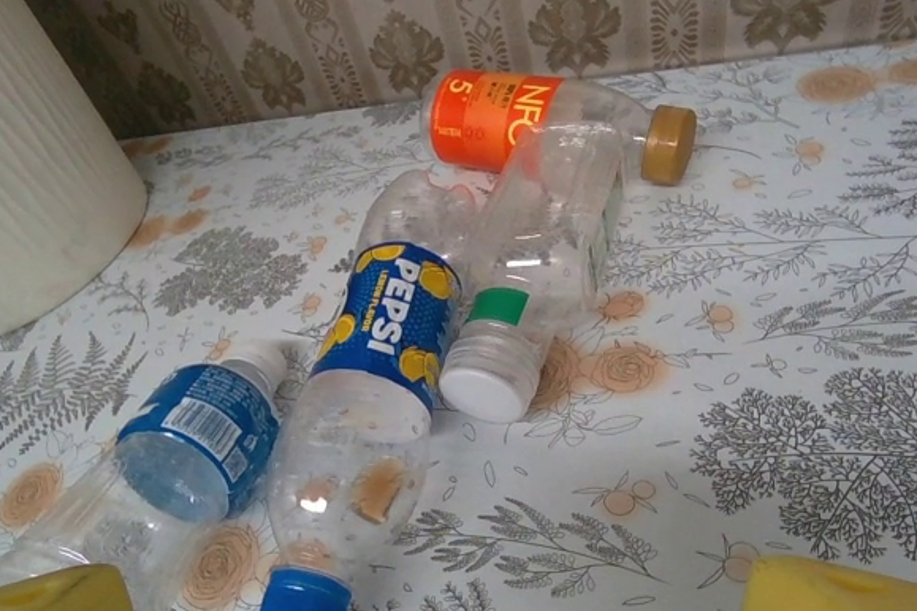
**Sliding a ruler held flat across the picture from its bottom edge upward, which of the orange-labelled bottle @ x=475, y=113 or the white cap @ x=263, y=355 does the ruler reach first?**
the white cap

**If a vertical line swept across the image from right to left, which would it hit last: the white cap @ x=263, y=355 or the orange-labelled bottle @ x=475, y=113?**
the white cap

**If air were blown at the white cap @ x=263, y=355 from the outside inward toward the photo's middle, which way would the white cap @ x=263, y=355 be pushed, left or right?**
right

